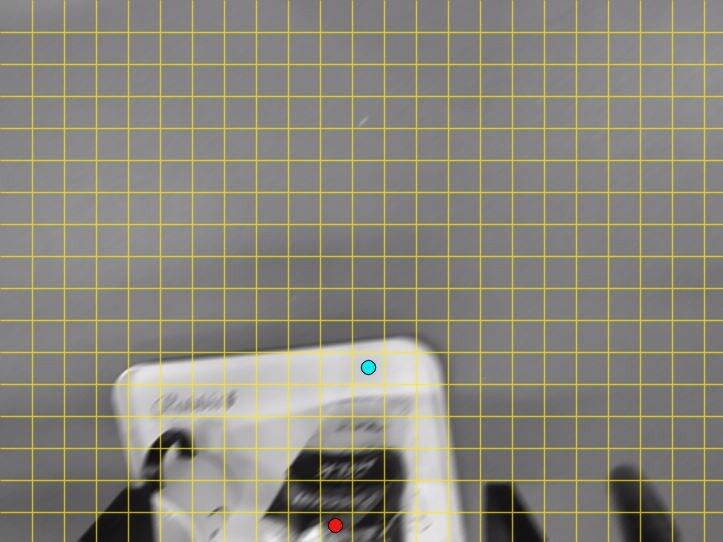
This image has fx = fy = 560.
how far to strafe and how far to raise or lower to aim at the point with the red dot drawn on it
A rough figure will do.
Right 0 cm and down 8 cm.

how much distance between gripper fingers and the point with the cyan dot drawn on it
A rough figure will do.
31 cm.

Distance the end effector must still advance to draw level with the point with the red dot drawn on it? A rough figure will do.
12 cm.

